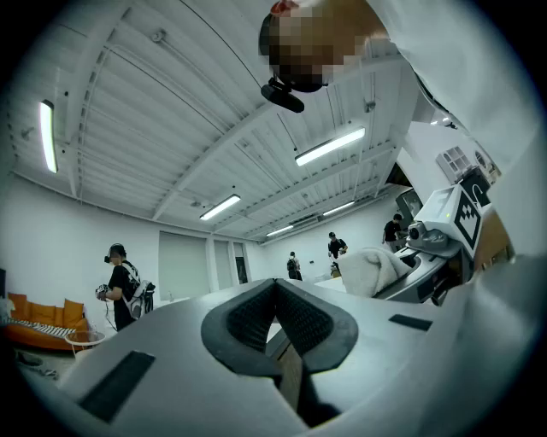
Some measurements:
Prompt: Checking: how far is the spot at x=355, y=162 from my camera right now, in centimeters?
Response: Around 252 centimetres.

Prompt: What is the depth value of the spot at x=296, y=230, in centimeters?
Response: Maybe 517 centimetres.

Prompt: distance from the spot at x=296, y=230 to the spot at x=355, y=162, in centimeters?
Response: About 333 centimetres, straight-line.

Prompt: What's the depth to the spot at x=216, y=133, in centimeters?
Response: It's about 157 centimetres away.

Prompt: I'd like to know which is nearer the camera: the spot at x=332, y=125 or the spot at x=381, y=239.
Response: It looks like the spot at x=332, y=125 is nearer.

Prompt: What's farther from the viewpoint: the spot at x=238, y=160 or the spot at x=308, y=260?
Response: The farther one is the spot at x=308, y=260.

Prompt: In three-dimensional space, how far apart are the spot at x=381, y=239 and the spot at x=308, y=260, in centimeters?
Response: I'd say 306 centimetres.

